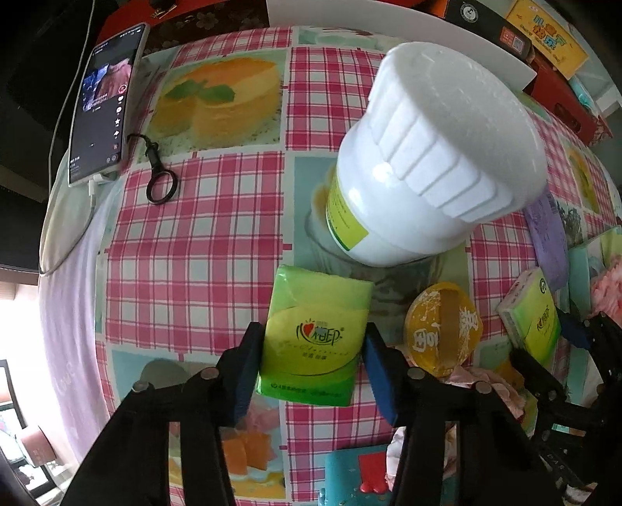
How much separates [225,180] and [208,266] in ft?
0.192

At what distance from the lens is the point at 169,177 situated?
144mm

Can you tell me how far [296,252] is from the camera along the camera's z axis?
143 mm

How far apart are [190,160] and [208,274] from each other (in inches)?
3.43

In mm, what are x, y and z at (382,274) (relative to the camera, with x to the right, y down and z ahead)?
(45, 4, 144)

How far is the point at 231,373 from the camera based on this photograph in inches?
3.13

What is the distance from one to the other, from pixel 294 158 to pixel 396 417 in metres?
0.155

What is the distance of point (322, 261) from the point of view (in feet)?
0.469

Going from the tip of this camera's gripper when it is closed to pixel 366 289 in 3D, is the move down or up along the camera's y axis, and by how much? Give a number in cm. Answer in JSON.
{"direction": "up", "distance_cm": 2.4}

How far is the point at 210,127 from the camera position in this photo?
15.1 centimetres

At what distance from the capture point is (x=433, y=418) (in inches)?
2.15

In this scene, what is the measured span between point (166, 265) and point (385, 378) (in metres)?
0.142

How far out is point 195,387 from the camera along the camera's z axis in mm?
68

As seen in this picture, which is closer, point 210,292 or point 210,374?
point 210,374

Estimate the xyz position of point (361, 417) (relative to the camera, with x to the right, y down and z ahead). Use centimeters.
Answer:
(3.4, 9.8, 13.3)

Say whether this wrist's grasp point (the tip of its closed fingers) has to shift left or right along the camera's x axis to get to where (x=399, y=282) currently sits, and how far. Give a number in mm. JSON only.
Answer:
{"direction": "right", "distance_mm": 57}

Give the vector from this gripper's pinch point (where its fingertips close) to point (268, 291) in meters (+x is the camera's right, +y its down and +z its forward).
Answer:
(-0.024, -0.021, 0.008)

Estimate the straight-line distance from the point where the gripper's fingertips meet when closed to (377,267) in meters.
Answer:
0.055

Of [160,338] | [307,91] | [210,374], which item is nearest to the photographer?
[210,374]

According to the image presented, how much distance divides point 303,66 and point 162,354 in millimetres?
260

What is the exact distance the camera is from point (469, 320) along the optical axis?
127mm

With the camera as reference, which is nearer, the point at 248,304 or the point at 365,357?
the point at 365,357

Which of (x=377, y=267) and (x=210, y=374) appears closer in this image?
(x=210, y=374)

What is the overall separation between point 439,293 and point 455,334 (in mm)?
29

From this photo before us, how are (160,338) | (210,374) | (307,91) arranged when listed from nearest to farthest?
(210,374), (160,338), (307,91)

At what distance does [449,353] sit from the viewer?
123mm

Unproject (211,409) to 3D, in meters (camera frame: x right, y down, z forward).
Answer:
(-0.031, 0.045, 0.061)
